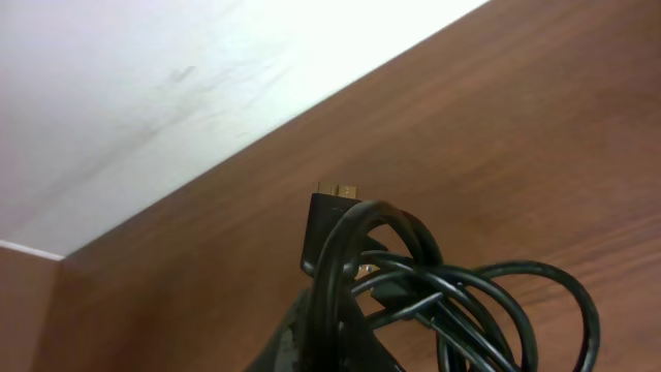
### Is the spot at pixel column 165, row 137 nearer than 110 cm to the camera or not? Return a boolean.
true

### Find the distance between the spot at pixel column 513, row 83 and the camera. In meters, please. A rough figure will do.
0.44 m

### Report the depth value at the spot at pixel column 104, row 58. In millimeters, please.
444 mm

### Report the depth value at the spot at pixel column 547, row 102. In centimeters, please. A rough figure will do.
40 cm

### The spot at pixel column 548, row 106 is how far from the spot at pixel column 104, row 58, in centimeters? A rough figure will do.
57 cm

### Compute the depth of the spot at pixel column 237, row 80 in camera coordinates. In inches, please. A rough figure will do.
20 in

